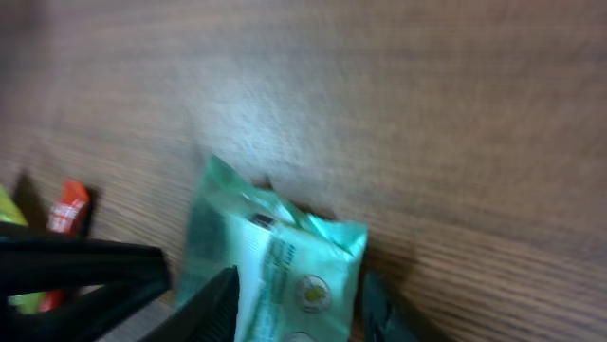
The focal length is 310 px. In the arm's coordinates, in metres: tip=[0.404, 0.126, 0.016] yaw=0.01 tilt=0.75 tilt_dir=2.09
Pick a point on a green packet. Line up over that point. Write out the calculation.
Green packet: at (294, 251)
Where the gripper would land: (303, 281)
Offset right in the picture ≈ -0.002 m
Offset up in the picture ≈ 0.010 m
Picture right, in the arm's axes = (cos(yaw), sin(yaw)) = (cos(0.01), sin(0.01)) = (1.000, 0.010)
Picture up, in the arm's axes = (-sin(yaw), cos(yaw)) = (-0.010, 1.000)
Move = offset right × picture right + offset up × picture up = -0.002 × (1.000, 0.010) + 0.010 × (-0.010, 1.000) = (-0.002, 0.010) m
Goal = tip + move = (0.404, 0.126) + (-0.002, 0.010) = (0.402, 0.136) m
Length of the move = √((-0.002)² + 0.010²) = 0.010 m
Already lined up (within 0.02 m)? 0.010 < 0.02, so yes
